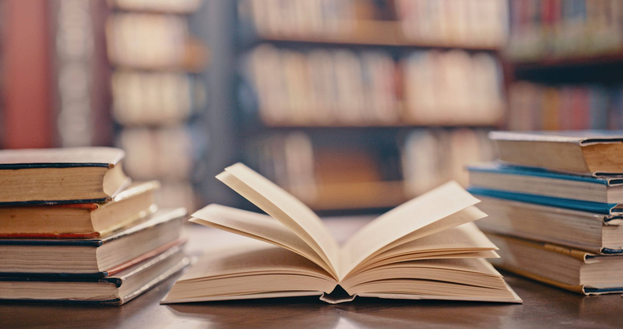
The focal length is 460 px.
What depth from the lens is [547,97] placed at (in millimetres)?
2365

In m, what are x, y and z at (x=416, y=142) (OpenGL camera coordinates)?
(0.60, 0.12, -2.61)

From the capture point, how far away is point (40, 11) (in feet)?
9.14

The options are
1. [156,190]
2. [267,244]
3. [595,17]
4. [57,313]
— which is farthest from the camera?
[156,190]

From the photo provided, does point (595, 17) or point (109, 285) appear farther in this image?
point (595, 17)

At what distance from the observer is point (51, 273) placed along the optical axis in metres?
0.50

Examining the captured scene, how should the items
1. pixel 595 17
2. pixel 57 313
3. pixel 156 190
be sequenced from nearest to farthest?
pixel 57 313
pixel 595 17
pixel 156 190

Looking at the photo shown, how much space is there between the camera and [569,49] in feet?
7.11

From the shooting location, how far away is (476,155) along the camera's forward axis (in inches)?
107

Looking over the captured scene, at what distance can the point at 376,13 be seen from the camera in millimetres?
2596

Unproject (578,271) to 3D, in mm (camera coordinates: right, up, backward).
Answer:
(301, -121, -515)

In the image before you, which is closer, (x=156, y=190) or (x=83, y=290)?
(x=83, y=290)

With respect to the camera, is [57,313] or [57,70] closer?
[57,313]

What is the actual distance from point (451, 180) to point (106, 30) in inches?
83.9

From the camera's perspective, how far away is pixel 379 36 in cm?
249

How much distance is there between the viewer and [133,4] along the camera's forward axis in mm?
2541

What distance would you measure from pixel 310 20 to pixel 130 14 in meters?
1.04

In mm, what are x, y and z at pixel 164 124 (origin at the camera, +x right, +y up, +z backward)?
(-861, 232, -2670)

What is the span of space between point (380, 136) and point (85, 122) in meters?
1.73

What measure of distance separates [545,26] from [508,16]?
13.1 inches

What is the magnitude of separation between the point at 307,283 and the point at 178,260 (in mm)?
281

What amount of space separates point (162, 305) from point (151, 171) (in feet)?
7.60

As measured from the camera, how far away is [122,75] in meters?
2.57
